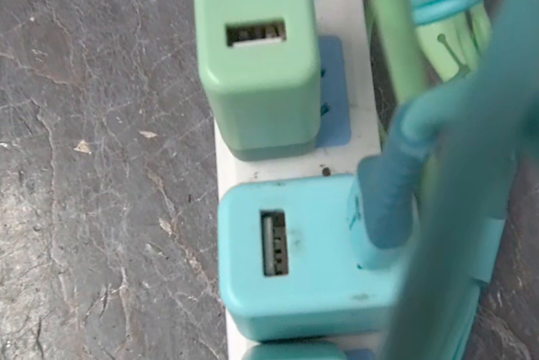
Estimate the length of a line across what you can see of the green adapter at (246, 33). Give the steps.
Actual size ≈ 2.5 cm
Edge pixels: (196, 39), (315, 27)
Size in the image = √((315 - 196)² + (39 - 27)²) = 120 px
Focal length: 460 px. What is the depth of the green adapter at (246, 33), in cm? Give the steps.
Distance from the camera = focal length · actual size / size in the image = 460 · 2.5 / 120 = 9.6 cm
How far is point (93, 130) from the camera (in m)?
0.172
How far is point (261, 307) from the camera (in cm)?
8.7
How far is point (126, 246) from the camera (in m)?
0.165
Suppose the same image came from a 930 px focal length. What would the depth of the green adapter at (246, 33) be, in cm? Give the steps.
Distance from the camera = focal length · actual size / size in the image = 930 · 2.5 / 120 = 19.4 cm
